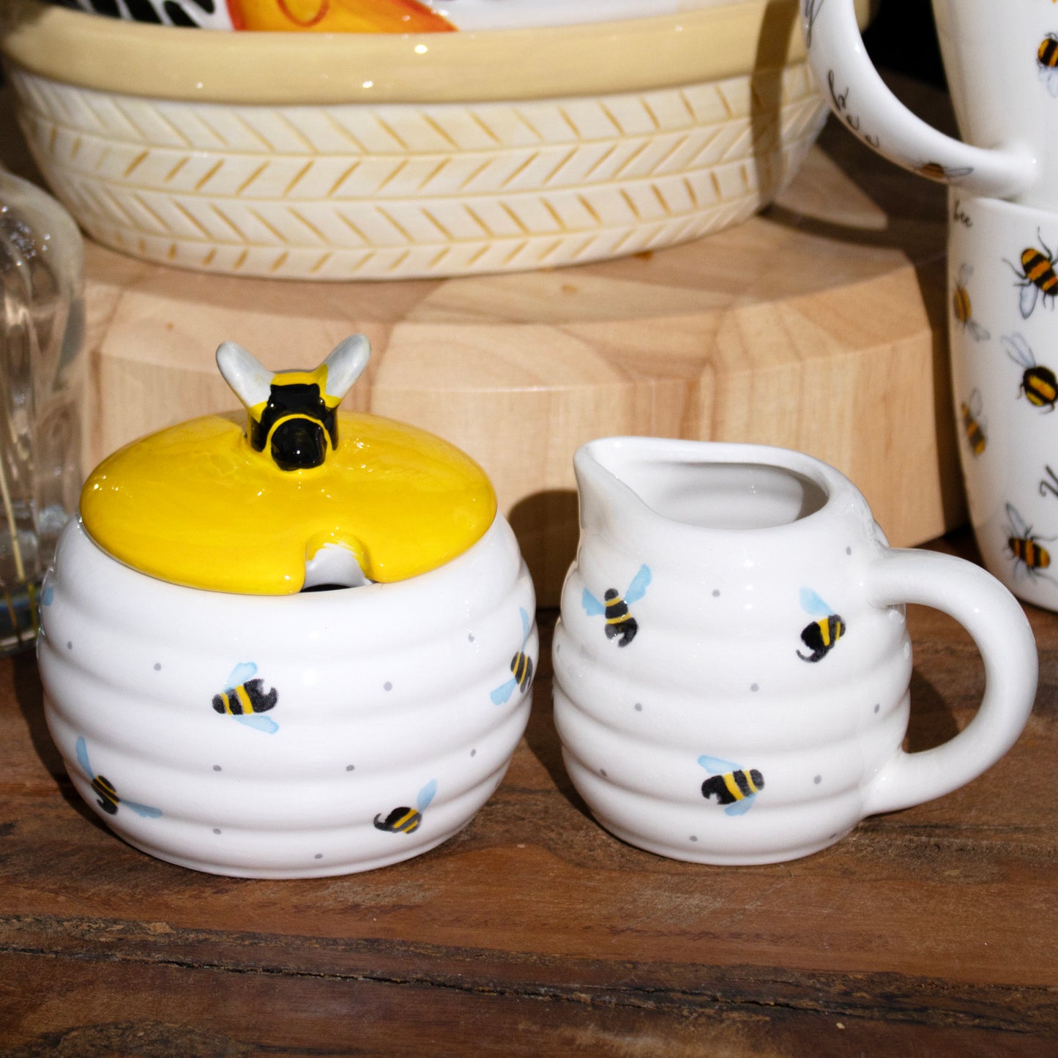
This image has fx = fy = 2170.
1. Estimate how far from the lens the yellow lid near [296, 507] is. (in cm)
Approximately 45.1 cm.
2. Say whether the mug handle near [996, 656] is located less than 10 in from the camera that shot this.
No
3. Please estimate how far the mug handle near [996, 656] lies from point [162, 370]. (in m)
It's about 0.228 m.
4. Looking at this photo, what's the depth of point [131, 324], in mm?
It's 574 mm away.
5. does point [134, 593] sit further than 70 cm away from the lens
No
